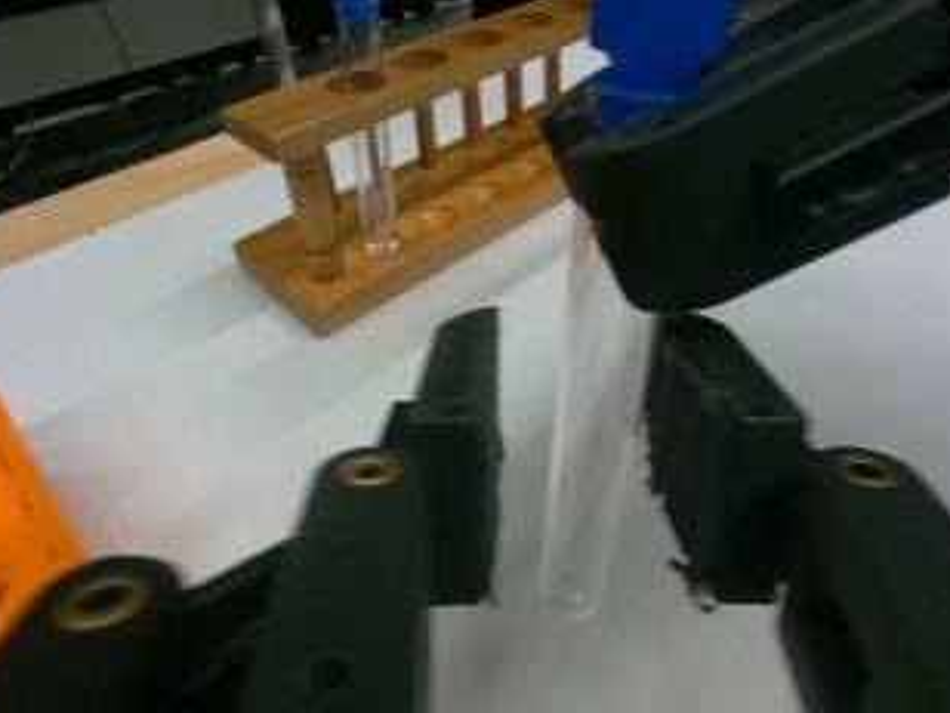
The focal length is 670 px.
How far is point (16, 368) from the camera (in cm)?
26.1
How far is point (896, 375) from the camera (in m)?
0.249
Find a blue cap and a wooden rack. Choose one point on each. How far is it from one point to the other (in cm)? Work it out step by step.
Blue cap: pixel (661, 10), depth ≈ 8.1 cm
Wooden rack: pixel (479, 183), depth ≈ 32.9 cm
Offset across the image ≈ 5.2 cm
Depth offset = 32.9 − 8.1 = 24.8 cm
Total distance = √(offset across the image² + depth offset²) = √(5.2² + 24.8²) = 25.3 cm
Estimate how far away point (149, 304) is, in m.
0.288
